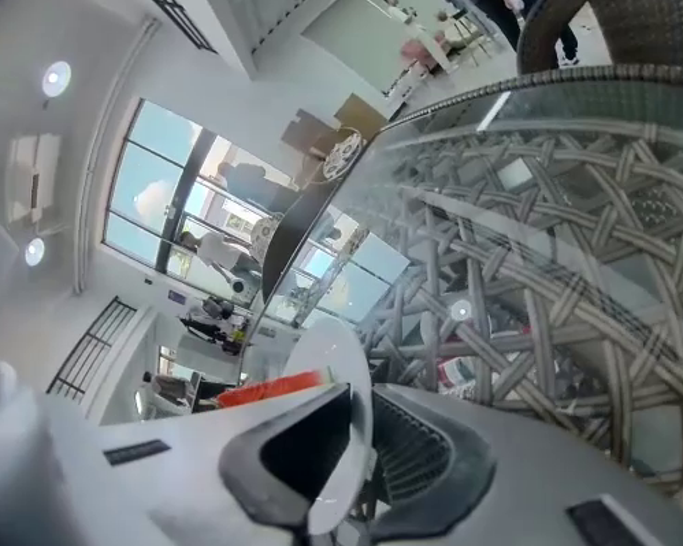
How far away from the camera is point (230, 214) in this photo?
393.2 centimetres

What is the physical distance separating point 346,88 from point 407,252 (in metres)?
4.169

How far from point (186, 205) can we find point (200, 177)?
647mm

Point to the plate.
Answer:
(327, 353)

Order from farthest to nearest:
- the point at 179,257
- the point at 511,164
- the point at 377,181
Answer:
the point at 179,257 > the point at 377,181 > the point at 511,164

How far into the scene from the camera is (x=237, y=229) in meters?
4.122

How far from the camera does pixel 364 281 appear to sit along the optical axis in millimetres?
201

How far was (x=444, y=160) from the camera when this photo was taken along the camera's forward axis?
6.58 inches

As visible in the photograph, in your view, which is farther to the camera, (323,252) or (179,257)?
(179,257)

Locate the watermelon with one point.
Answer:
(266, 389)

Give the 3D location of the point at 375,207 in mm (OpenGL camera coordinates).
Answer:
(40, 79, -242)

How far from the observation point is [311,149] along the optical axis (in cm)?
295.2

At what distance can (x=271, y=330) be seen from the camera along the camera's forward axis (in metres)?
0.401

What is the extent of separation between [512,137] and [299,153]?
3.946 metres

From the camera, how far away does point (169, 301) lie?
3.936m

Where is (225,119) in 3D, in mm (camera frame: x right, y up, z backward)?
(-2016, 2606, -2888)

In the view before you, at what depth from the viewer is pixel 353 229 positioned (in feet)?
0.884

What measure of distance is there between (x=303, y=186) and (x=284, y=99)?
1663 mm

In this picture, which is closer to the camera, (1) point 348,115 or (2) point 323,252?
(2) point 323,252
